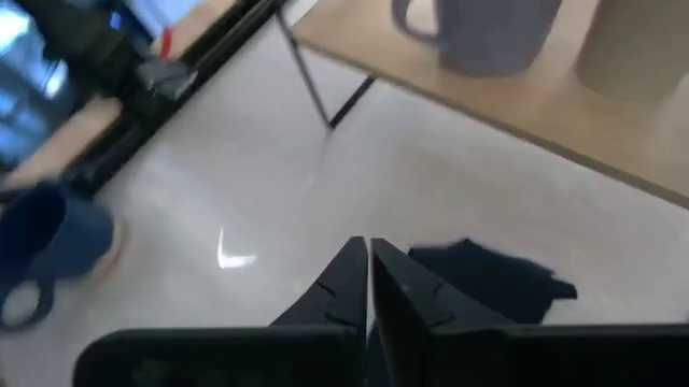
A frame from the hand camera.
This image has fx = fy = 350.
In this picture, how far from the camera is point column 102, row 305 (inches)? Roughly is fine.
17 in
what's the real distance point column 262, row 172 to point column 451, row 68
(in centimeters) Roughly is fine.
28 cm
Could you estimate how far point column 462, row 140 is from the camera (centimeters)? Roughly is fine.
41 cm
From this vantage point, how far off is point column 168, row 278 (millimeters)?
421 mm
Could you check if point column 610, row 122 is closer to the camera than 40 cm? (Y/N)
Y
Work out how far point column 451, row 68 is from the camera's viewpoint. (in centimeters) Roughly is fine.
27 cm
